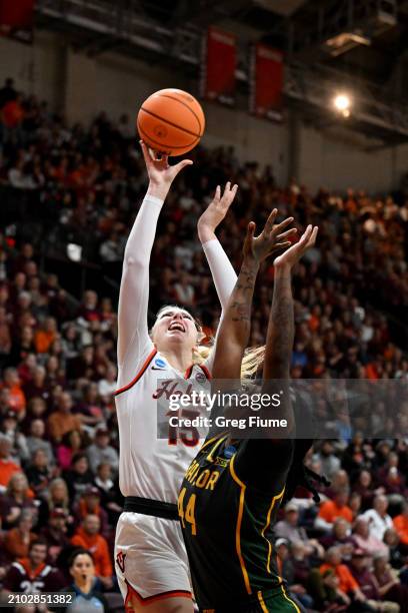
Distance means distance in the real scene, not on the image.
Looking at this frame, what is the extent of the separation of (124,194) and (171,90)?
11975 mm

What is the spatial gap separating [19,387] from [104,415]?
3.60ft

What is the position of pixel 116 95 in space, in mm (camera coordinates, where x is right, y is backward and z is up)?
(-1918, -20781, 4615)

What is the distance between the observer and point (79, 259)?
14438 mm

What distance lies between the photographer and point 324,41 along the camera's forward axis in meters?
21.0

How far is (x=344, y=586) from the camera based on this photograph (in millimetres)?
10227

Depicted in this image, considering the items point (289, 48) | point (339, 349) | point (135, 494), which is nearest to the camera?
point (135, 494)

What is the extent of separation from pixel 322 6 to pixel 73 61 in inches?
234

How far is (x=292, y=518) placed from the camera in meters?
10.5

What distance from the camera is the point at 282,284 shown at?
2930 millimetres

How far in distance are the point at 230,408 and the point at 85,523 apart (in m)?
5.79

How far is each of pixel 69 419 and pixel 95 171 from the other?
23.1 feet

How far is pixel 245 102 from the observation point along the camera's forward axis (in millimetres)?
22578

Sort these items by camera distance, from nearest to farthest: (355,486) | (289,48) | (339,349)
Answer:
1. (355,486)
2. (339,349)
3. (289,48)

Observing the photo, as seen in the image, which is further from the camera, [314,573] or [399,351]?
[399,351]

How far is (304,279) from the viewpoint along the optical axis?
59.1ft

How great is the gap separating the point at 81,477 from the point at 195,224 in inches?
329

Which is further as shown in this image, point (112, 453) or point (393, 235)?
point (393, 235)

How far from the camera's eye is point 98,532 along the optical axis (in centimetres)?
880

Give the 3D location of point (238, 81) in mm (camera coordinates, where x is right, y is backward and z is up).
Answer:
(760, -20875, 4944)

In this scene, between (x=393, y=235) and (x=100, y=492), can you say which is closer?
(x=100, y=492)

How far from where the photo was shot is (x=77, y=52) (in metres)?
20.0

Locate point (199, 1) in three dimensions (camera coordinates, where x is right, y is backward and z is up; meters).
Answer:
(-0.09, -20.00, 6.42)
